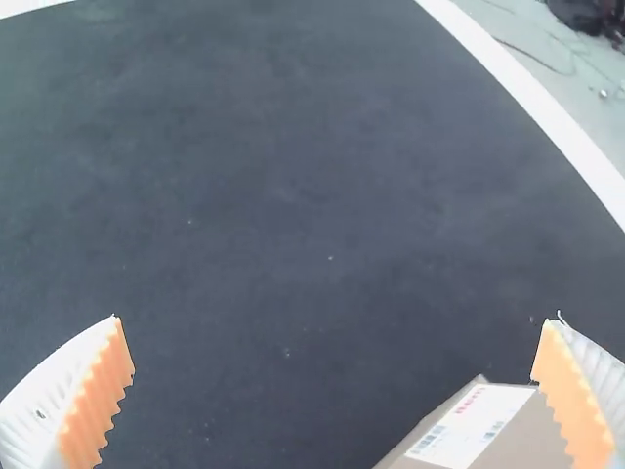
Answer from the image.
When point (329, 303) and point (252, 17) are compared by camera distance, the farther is point (252, 17).
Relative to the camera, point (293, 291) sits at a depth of 42.3 centimetres.
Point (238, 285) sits 41.2 centimetres from the camera.
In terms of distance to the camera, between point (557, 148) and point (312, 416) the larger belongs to point (557, 148).
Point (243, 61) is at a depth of 59.7 centimetres.
